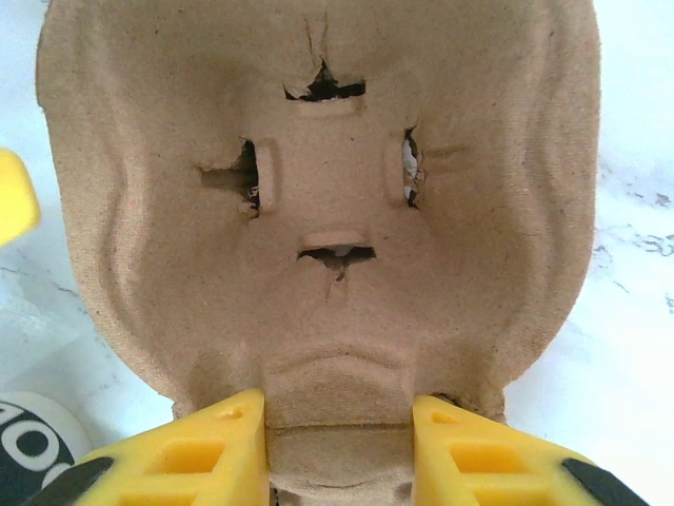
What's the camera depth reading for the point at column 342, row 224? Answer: Its depth is about 12.0 cm.
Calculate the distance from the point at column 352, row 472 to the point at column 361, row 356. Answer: 2.4 cm or so.
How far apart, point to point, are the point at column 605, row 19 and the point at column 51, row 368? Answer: It comes to 23.9 cm.
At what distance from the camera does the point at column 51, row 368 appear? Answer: About 16.8 cm.
